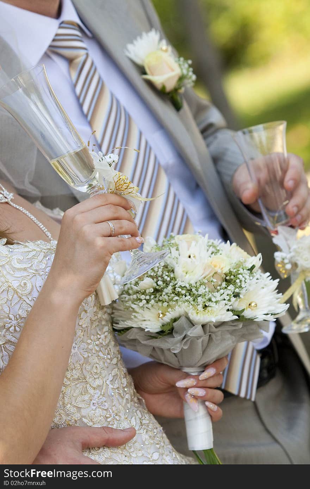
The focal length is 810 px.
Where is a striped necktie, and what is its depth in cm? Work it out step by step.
Pixel: (139, 173)
Edge pixels: (60, 26), (254, 396)
Apparent span = √((254 − 60)² + (396 − 26)²) = 418 px
Actual span ≈ 54.5 cm
Depth = focal length × actual span ÷ apparent span = 810 × 54.5 ÷ 418 = 105.6 cm
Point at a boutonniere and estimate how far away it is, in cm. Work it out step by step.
Pixel: (161, 66)
Edge pixels: (136, 37), (184, 90)
Apparent span = √((184 − 136)² + (90 − 37)²) = 72 px
Actual span ≈ 9.9 cm
Depth = focal length × actual span ÷ apparent span = 810 × 9.9 ÷ 72 = 111.4 cm
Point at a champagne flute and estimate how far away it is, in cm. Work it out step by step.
Pixel: (272, 191)
Edge pixels: (257, 125), (303, 332)
Apparent span = √((303 − 257)² + (332 − 125)²) = 212 px
Actual span ≈ 26.6 cm
Depth = focal length × actual span ÷ apparent span = 810 × 26.6 ÷ 212 = 101.6 cm
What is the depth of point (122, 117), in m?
1.072
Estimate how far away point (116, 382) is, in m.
0.859
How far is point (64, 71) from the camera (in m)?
1.041
